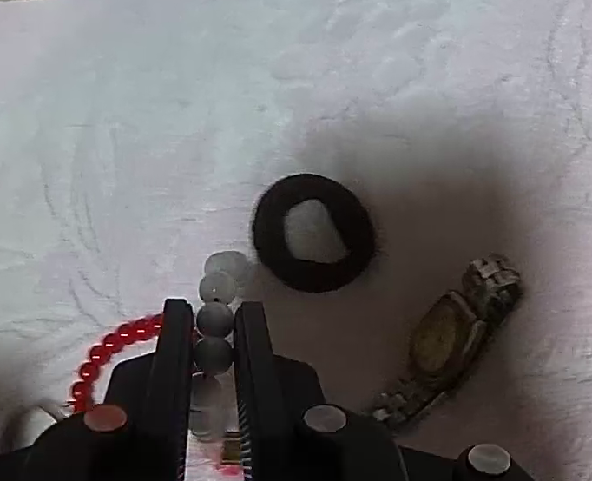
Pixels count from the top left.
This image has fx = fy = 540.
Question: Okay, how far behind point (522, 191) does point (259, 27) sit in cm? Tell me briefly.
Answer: Subtracting the depth of point (522, 191) from that of point (259, 27) gives 10.4 centimetres.

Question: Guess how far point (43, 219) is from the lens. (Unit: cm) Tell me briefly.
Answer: Point (43, 219) has a depth from the camera of 30.9 centimetres.

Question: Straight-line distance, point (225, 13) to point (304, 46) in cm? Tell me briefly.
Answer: Taking depth into account, point (225, 13) and point (304, 46) are 7.8 centimetres apart.

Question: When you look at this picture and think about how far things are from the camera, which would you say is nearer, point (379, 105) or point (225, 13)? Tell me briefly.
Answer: Between point (379, 105) and point (225, 13), the one that comes first in depth is point (379, 105).

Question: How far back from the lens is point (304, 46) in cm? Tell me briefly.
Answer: Point (304, 46) is at a depth of 24.2 centimetres.

